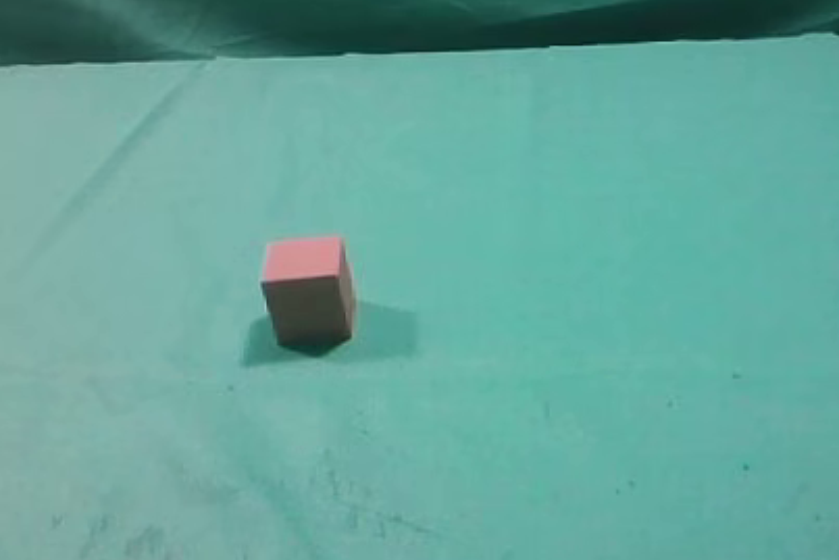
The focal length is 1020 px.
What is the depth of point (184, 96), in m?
0.637
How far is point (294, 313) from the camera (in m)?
0.403
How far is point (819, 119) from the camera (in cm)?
54.7
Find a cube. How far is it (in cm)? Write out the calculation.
Pixel: (307, 273)
Opposite edges: (303, 240), (314, 346)
Size in the image = √((314 − 303)² + (346 − 240)²) = 107 px
Real size ≈ 4.3 cm
Depth = focal length × real size / size in the image = 1020 × 4.3 / 107 = 41.0 cm
